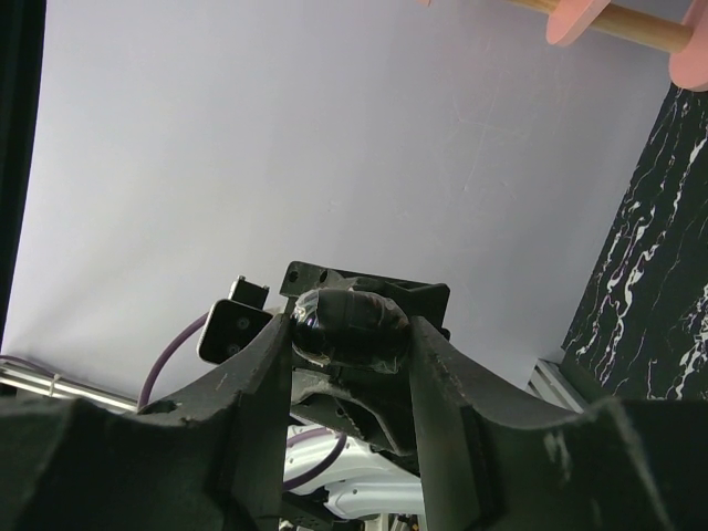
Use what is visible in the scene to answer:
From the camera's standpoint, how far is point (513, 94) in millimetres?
643

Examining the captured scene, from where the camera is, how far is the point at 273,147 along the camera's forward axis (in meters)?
0.681

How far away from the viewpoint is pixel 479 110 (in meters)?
0.651

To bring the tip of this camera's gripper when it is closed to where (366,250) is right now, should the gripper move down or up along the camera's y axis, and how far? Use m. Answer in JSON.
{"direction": "up", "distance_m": 0.051}

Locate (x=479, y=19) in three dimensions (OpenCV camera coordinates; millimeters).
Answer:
(176, -365, 624)

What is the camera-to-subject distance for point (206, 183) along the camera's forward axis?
2.298ft

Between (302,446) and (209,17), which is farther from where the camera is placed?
(209,17)

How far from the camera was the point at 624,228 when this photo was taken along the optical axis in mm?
593

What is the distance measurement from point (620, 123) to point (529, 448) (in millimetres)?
736

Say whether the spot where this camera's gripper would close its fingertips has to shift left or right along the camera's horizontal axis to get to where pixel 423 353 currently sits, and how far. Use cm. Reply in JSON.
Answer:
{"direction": "right", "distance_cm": 1.9}

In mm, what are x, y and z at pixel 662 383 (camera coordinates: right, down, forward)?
(316, 117, 445)

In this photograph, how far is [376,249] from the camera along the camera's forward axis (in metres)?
0.708

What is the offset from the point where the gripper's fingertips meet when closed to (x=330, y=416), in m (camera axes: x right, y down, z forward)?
(-0.013, 0.056, 0.073)

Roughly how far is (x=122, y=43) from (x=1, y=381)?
618 millimetres

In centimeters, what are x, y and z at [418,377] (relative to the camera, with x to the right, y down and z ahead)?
(1.8, 3.2, 12.8)

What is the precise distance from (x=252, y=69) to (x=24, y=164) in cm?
40.0

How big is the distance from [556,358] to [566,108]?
398mm

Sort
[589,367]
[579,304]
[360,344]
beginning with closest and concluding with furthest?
[360,344] → [589,367] → [579,304]

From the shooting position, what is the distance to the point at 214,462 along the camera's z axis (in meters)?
0.067

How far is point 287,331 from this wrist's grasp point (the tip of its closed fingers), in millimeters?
27

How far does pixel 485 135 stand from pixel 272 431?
2.098 feet

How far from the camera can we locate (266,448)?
3.98 inches

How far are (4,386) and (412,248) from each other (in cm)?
76.4

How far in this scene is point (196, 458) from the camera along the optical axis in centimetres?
6.0

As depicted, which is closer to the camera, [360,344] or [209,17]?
[360,344]

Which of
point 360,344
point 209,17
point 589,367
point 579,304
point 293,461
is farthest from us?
point 579,304

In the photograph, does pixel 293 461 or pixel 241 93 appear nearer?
pixel 293 461
